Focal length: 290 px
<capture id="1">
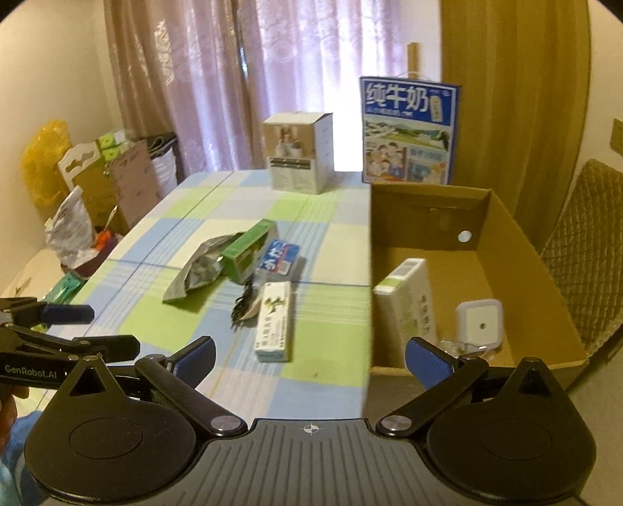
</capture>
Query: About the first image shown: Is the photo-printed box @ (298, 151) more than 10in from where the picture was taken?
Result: Yep
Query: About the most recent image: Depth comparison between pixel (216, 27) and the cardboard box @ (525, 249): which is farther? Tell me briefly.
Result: Pixel (216, 27) is deeper.
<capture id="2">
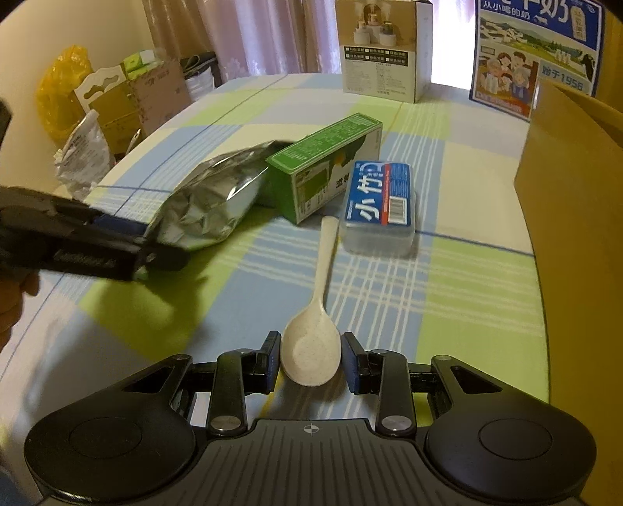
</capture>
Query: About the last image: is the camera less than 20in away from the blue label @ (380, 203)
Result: Yep
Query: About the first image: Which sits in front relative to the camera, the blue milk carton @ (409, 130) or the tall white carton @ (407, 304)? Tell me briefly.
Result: The nearer one is the tall white carton.
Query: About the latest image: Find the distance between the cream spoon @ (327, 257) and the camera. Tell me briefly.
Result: About 9in.
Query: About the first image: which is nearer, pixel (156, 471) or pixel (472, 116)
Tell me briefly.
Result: It looks like pixel (156, 471) is nearer.
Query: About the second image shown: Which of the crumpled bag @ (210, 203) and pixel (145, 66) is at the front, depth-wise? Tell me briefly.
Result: the crumpled bag @ (210, 203)
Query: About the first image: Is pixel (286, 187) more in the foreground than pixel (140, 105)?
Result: Yep
